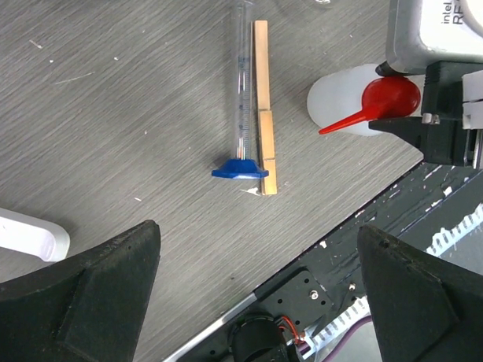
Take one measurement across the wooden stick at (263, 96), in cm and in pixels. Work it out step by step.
True span ≈ 17.5 cm
Edges: (260, 20), (269, 195)
Apparent span = √((269 - 260)² + (195 - 20)²) = 175 px
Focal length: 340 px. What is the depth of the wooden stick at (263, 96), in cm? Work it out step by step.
Distance from the camera = focal length × true span / apparent span = 340 × 17.5 / 175 = 34.0 cm
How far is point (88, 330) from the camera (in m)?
0.088
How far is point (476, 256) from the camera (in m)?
0.468
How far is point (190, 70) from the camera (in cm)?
33.5
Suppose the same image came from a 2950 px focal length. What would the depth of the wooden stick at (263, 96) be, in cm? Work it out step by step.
Distance from the camera = focal length × true span / apparent span = 2950 × 17.5 / 175 = 295.0 cm
